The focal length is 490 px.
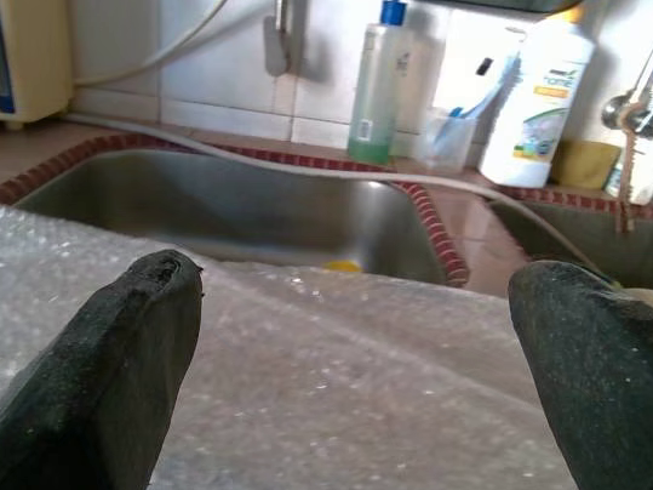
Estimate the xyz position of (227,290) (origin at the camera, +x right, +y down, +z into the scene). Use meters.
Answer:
(-0.058, 0.026, 0.276)

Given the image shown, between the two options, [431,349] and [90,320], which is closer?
[90,320]

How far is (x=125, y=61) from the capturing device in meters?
0.666

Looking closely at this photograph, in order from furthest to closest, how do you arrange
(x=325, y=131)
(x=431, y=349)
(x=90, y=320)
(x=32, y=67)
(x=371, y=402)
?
(x=325, y=131) → (x=32, y=67) → (x=431, y=349) → (x=371, y=402) → (x=90, y=320)

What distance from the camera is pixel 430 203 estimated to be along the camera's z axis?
562 mm

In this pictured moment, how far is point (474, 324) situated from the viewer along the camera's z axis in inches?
11.85

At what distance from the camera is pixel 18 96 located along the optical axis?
0.525 meters

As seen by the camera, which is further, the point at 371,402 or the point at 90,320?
the point at 371,402

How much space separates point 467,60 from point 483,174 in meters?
0.159

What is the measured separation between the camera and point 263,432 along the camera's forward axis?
0.203 metres

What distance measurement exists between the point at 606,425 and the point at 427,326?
22.1 cm

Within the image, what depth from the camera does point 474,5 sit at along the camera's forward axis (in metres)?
0.616

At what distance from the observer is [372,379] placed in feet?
0.767

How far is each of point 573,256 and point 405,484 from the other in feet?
1.840

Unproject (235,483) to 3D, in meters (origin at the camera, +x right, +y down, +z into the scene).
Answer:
(-0.036, 0.093, 0.185)

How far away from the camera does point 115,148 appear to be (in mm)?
606

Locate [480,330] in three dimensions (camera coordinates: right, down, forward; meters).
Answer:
(0.093, 0.052, 0.295)

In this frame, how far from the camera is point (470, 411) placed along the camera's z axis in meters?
0.226

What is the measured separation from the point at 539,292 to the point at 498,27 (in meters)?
0.649

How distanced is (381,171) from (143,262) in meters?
0.583

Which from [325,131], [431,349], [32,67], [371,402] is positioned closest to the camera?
[371,402]

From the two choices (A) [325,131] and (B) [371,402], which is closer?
(B) [371,402]

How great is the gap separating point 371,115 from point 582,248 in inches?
13.42
